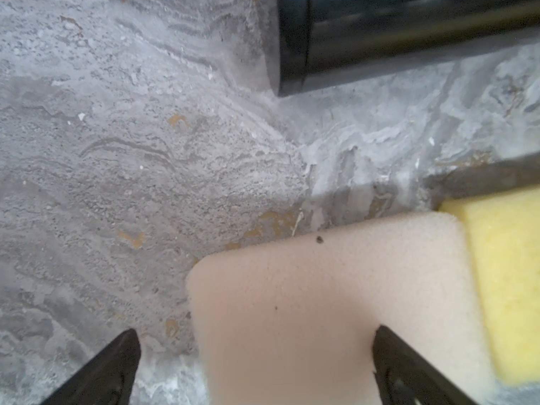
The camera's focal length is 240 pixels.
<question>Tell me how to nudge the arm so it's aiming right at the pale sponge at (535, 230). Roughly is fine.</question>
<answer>108 mm right / 37 mm up.</answer>
